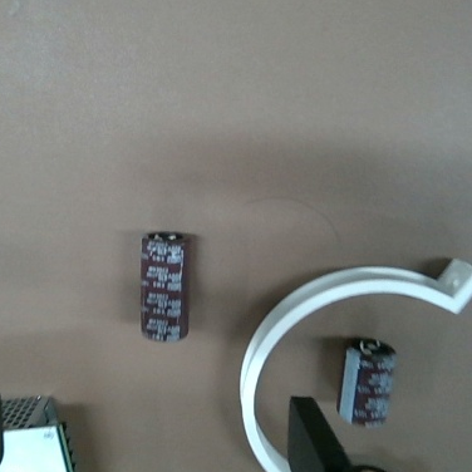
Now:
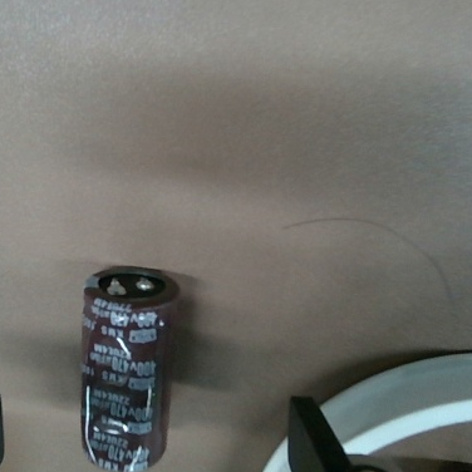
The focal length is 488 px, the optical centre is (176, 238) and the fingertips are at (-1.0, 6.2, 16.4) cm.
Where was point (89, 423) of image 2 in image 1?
[146, 315]
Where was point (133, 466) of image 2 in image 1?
[171, 336]
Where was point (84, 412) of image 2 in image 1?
[143, 309]
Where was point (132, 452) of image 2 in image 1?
[170, 328]
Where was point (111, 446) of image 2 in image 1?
[159, 326]
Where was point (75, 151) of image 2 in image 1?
[131, 170]
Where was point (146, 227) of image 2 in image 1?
[170, 209]
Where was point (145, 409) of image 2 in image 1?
[177, 301]
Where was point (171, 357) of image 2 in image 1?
[188, 277]
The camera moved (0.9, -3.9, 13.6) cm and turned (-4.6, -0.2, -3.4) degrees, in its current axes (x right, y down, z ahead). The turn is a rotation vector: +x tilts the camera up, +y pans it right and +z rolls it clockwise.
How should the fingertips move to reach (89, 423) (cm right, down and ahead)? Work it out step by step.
Match in image 1: (146, 315)
Lens distortion: small
With the camera's turn undone = (146, 315) rotated by (4.6, 0.2, 3.4) degrees = (145, 273)
Parallax in y = 273 − 423 = -150 px
Pixels from centre = 273 − 238 = 35 px
Depth = (focal length × move down − pixels from centre × move ahead) ÷ parallax = (488 × (-3.9) − 35 × 13.6) ÷ (-150) = (-1903.2 − 476) ÷ (-150) = -2379.2 ÷ (-150) = 15.9 cm
Right of the camera = (x − centre x) × depth ÷ focal length = (89 − 176) × 15.9 ÷ 488 = -2.8 cm
Down from the camera = (y − centre y) × depth ÷ focal length = (423 − 238) × 15.9 ÷ 488 = 6.0 cm
Offset = (right, down, depth) − fingertips = (-2.8, 6.0, 15.9) − (-1.0, 6.2, 16.4) = (-1.8, -0.2, -0.5) cm
Between the fingers? yes
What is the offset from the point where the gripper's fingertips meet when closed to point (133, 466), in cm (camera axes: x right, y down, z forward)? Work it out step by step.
Match in image 1: (171, 336)
Lens distortion: small
With the camera's turn undone = (171, 336) rotated by (4.6, 0.2, 3.4) degrees = (168, 295)
Parallax in y = 295 − 466 = -171 px
Pixels from centre = 295 − 238 = 57 px
Depth = (focal length × move down − pixels from centre × move ahead) ÷ parallax = (488 × (-3.9) − 57 × 13.6) ÷ (-171) = (-1903.2 − 775.2) ÷ (-171) = -2678.4 ÷ (-171) = 15.7 cm
Right of the camera = (x − centre x) × depth ÷ focal length = (133 − 176) × 15.7 ÷ 488 = -1.4 cm
Down from the camera = (y − centre y) × depth ÷ focal length = (466 − 238) × 15.7 ÷ 488 = 7.3 cm
Offset = (right, down, depth) − fingertips = (-1.4, 7.3, 15.7) − (-1.0, 6.2, 16.4) = (-0.4, 1.1, -0.7) cm
Between the fingers? maybe
